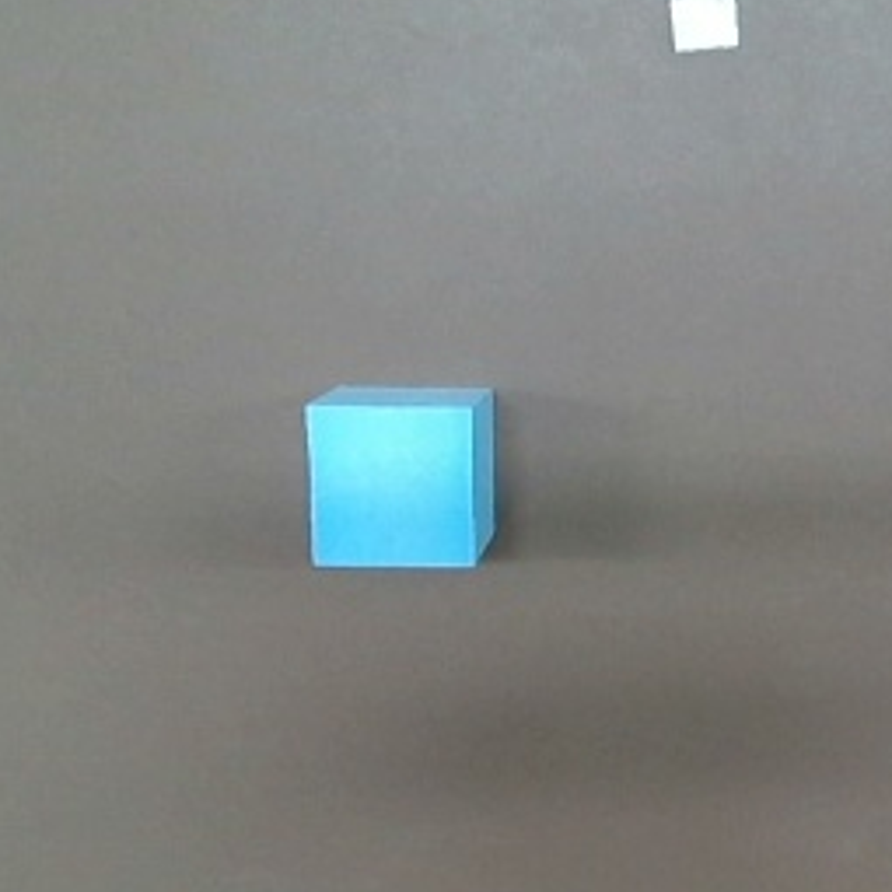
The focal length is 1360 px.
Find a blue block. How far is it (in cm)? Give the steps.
Pixel: (400, 456)
Opposite edges: (313, 477), (491, 477)
Apparent size = 491 - 313 = 178 px
Real size: about 6.5 cm
Depth = focal length * real size / apparent size = 1360 * 6.5 / 178 = 49.7 cm
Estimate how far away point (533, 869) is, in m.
0.60
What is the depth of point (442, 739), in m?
0.58
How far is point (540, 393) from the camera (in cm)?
54.2
